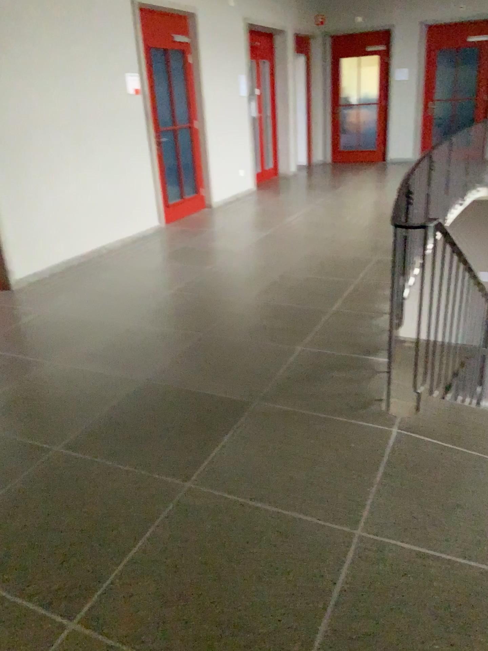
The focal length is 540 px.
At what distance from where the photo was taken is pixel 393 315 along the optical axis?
3213 mm

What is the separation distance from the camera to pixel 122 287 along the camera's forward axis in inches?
177

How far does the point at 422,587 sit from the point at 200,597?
2.22 feet

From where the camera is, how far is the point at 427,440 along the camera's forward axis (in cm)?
235

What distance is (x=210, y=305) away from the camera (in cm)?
402

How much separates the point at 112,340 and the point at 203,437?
1.30 meters

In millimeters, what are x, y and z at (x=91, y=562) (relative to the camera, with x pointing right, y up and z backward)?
(-505, -813, -1809)

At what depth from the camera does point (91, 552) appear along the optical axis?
1.85 metres

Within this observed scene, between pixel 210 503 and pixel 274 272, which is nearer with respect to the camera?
pixel 210 503

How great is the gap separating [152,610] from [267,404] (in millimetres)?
1222

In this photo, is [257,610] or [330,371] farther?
[330,371]

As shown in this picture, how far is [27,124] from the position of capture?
4.72 m

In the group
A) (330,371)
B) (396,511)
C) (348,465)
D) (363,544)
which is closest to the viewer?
(363,544)

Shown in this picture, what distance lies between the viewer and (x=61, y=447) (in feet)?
7.97

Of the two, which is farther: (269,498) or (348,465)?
(348,465)

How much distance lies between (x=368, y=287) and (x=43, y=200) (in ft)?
9.78

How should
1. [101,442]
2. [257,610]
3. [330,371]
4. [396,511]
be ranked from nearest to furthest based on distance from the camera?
[257,610]
[396,511]
[101,442]
[330,371]

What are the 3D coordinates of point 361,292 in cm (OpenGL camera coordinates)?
(90, 20, -412)

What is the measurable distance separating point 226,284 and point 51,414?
206 cm

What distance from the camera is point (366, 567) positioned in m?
1.73

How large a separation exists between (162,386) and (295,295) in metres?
1.57

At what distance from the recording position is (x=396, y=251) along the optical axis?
319 cm

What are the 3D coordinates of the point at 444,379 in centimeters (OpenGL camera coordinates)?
(105, -32, -282)
